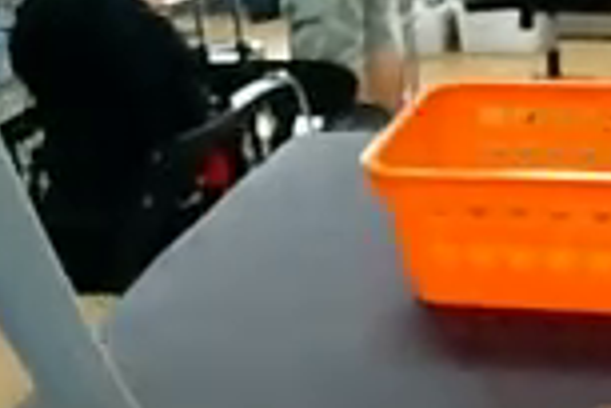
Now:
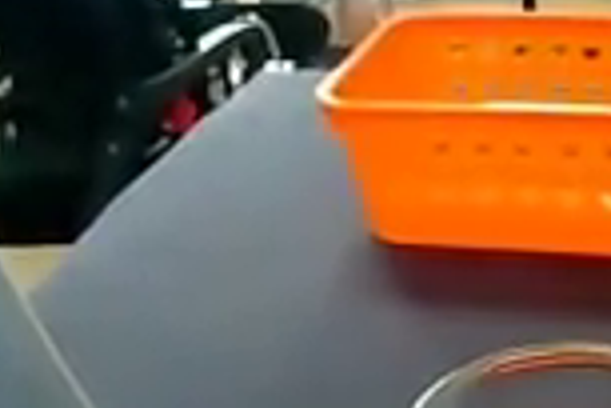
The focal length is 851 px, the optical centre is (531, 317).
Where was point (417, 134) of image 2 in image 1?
[457, 199]
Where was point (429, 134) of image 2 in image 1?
[469, 199]
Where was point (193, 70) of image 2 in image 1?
[226, 126]
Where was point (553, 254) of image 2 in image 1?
[585, 313]
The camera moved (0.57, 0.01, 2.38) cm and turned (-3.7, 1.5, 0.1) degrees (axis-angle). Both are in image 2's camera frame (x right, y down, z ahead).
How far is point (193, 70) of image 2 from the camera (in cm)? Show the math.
In image 1: (226, 126)
Lens distortion: too large to triangulate
Depth ≈ 112.1 cm
